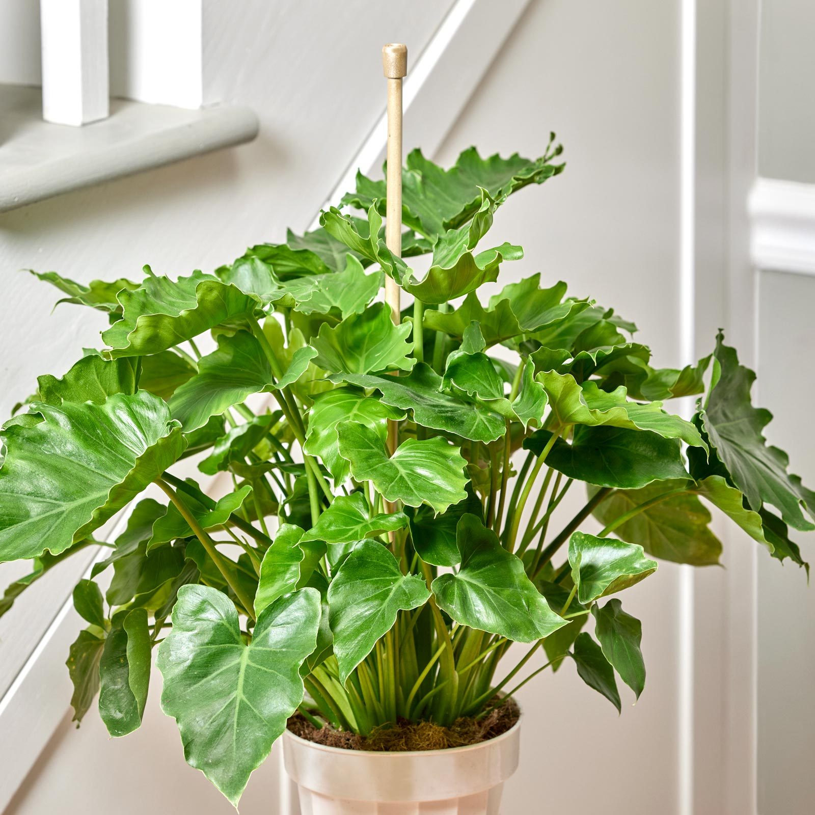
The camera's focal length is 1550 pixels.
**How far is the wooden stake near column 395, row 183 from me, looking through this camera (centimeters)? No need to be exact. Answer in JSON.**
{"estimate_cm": 135}

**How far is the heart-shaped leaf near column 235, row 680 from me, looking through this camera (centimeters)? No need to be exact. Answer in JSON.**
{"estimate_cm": 118}

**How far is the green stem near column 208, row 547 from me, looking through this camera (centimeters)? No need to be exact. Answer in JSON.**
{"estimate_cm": 130}

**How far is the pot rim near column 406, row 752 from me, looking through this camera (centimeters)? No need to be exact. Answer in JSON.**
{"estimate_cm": 133}

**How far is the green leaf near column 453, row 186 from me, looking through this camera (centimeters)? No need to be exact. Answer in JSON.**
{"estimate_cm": 156}

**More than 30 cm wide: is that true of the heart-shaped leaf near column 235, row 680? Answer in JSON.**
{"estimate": false}

